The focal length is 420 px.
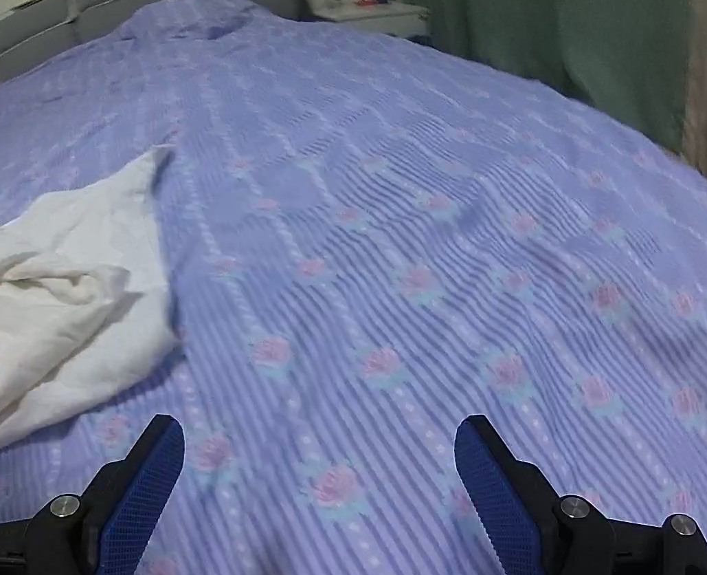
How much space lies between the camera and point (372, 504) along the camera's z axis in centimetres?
17.8

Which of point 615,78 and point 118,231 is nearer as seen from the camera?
point 118,231

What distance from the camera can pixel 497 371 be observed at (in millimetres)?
220

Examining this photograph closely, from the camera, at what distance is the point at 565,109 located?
1.463 feet

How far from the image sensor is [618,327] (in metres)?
0.23

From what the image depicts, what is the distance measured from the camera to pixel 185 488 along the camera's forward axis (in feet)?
0.58

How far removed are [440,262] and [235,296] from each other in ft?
0.45

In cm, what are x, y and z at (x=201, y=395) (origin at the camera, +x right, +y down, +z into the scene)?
(-8.3, 5.9, 21.6)

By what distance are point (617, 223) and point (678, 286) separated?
7.2 centimetres

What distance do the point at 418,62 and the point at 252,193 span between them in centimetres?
42.1

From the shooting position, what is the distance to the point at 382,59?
624 mm

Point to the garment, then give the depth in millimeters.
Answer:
(53, 311), 230 millimeters

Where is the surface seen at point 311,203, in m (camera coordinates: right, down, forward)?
(-0.032, -0.066, 0.329)

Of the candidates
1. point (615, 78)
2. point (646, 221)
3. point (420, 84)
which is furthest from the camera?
point (615, 78)

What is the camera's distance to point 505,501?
78 millimetres

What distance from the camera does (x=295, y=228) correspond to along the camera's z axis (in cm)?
31.0

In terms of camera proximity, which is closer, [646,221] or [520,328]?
[520,328]

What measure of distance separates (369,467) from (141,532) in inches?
5.23
